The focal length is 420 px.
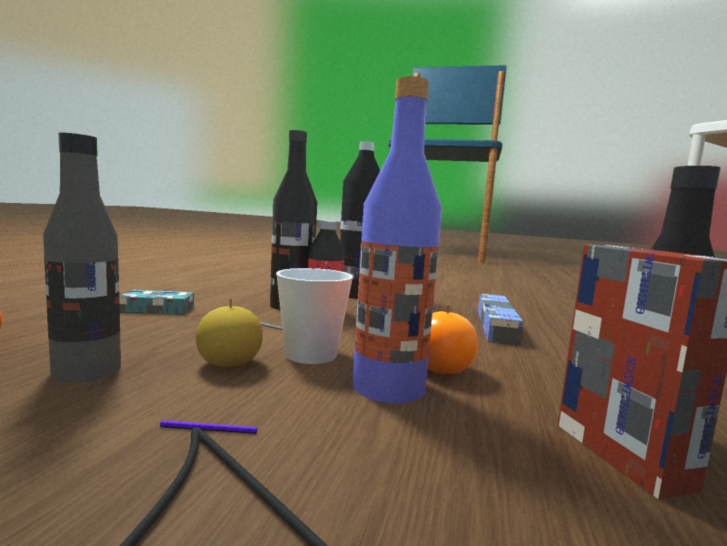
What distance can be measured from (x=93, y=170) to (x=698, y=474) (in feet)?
1.803

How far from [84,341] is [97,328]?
16 millimetres

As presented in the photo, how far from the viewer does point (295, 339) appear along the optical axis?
0.478m

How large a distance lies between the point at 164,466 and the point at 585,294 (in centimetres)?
34.5

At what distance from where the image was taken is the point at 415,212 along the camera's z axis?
14.66 inches

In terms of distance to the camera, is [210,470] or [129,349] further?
[129,349]

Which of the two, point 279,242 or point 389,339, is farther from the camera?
point 279,242

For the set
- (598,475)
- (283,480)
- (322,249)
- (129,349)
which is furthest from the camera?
(322,249)

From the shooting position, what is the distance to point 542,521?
25.5 cm

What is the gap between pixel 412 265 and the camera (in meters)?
0.380

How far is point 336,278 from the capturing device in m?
0.533

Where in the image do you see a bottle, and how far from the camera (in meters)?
[398, 261], 0.378 meters

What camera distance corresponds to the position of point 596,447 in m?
0.333

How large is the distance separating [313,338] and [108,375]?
20.8 centimetres

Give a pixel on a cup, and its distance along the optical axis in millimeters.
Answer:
(313,312), 465 millimeters

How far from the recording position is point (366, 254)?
1.297ft

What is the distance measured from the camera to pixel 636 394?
300 millimetres

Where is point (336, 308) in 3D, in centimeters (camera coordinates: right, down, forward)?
(-3.1, 4.0, 47.7)

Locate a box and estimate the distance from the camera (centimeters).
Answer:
(156,302), 64.3 centimeters

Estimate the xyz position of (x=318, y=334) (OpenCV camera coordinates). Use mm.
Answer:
(-51, 70, 474)
